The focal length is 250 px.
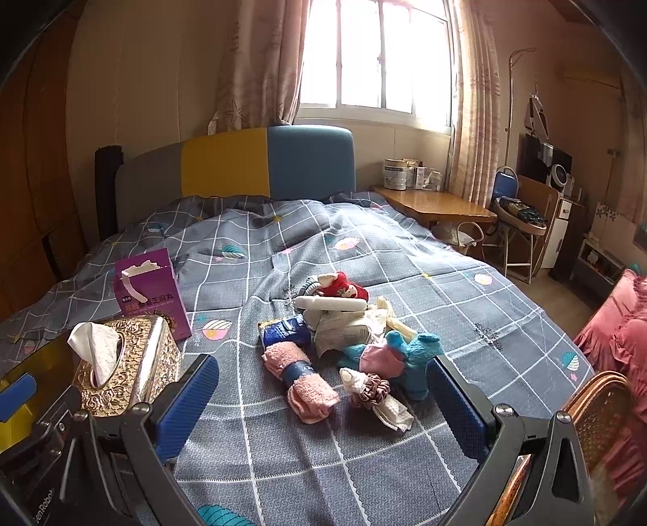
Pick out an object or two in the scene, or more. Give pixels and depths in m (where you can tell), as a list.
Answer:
- bed (364, 251): 0.594 m
- blown-out window (376, 57)

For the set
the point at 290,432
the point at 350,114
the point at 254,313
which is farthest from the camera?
the point at 350,114

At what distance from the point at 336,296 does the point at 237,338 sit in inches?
6.74

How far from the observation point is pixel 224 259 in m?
0.62

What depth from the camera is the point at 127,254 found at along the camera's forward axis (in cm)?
59.6

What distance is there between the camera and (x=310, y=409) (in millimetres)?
256

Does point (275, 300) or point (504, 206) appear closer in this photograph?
point (275, 300)

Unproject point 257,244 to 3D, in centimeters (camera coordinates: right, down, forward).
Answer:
(-18.8, -11.3, 70.8)

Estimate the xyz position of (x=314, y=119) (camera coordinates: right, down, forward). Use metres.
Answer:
(-0.037, -0.869, 1.117)

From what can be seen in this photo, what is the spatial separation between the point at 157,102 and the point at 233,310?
123.7cm

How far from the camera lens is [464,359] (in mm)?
337

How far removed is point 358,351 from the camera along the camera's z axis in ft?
1.04

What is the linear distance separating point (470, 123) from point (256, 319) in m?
1.52

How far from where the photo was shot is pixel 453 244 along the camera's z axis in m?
1.00

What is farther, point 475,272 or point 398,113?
point 398,113

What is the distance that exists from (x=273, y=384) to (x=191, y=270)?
0.38 metres

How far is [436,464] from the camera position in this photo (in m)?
0.20

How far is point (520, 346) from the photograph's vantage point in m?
0.34
